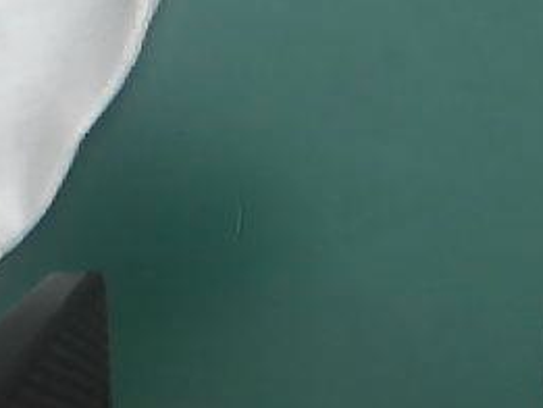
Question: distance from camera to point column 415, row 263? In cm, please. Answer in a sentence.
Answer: From the viewpoint of this photo, point column 415, row 263 is 27.8cm away.

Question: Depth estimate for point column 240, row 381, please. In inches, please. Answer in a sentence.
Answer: From where the picture was taken, point column 240, row 381 is about 10.7in away.

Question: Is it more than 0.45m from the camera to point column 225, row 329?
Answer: no

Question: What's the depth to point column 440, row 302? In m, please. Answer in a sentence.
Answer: Point column 440, row 302 appears at a camera distance of 0.280m.

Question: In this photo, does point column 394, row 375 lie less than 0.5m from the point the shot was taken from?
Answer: yes

